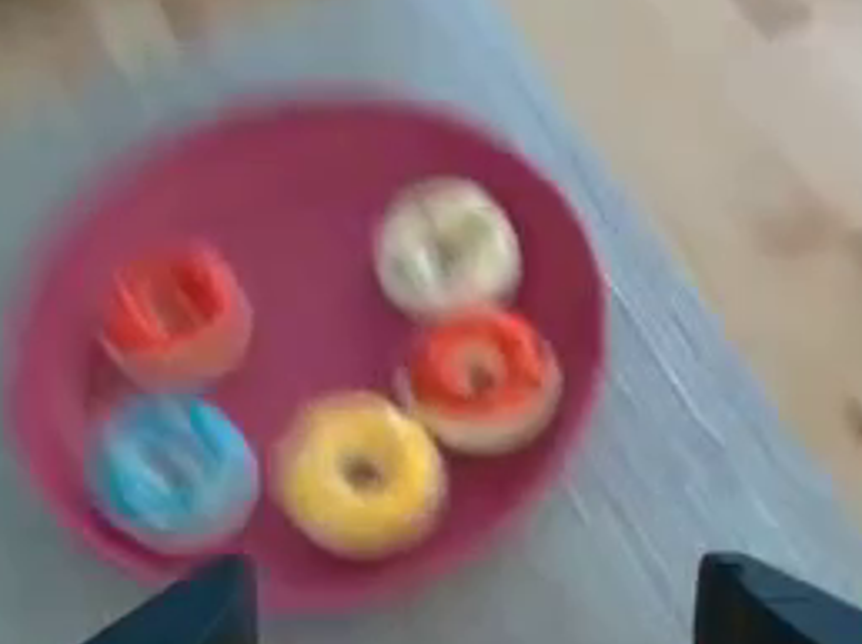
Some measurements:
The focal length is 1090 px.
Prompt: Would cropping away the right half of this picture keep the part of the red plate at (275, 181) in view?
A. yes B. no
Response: A.

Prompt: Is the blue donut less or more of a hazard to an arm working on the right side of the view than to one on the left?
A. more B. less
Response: B.

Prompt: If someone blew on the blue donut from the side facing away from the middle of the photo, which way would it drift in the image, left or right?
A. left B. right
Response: B.

